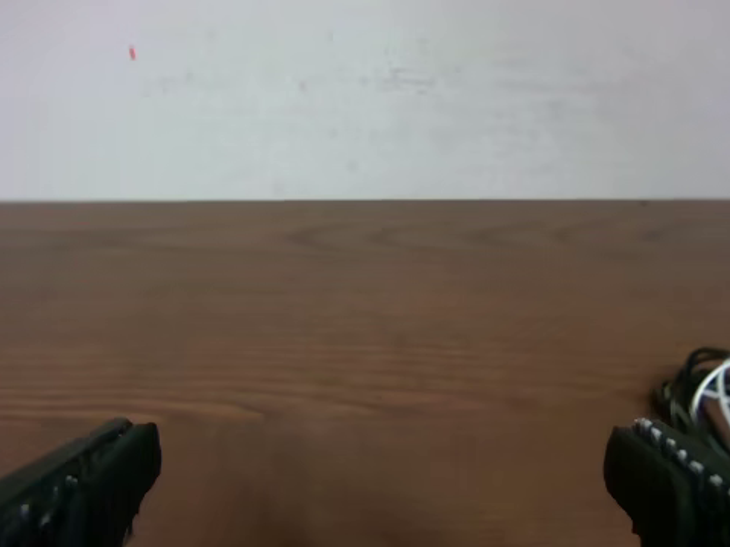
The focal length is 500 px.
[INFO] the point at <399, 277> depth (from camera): 46 cm.
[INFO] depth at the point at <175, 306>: 42 cm.
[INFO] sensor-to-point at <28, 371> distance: 35 cm.
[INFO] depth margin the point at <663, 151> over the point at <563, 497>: 33 cm.
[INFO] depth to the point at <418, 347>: 38 cm.
